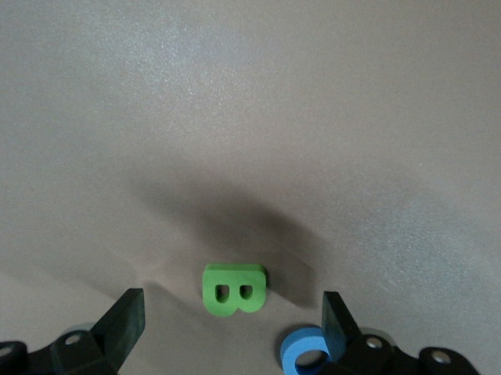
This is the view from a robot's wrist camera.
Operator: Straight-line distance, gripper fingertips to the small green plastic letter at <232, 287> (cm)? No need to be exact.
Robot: Something like 2 cm.
